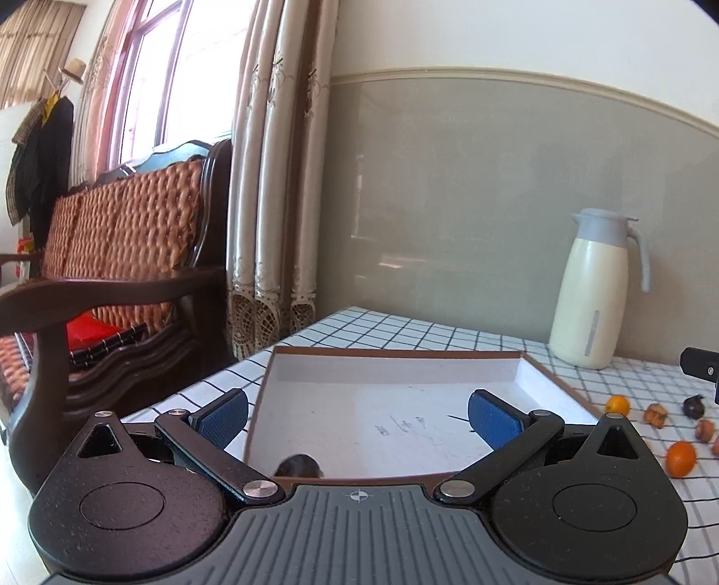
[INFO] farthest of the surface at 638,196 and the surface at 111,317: The surface at 111,317.
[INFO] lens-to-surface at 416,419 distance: 341 millimetres.
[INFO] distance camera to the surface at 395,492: 60 millimetres.
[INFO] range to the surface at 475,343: 587 millimetres.
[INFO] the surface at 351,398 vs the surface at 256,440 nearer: The surface at 256,440.
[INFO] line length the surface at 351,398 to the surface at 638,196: 688 millimetres.
